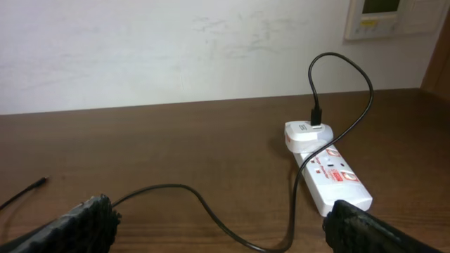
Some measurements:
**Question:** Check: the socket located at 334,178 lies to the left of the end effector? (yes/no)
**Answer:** no

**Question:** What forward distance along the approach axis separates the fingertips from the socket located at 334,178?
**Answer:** 177 mm

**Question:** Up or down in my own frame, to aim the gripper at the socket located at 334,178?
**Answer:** down

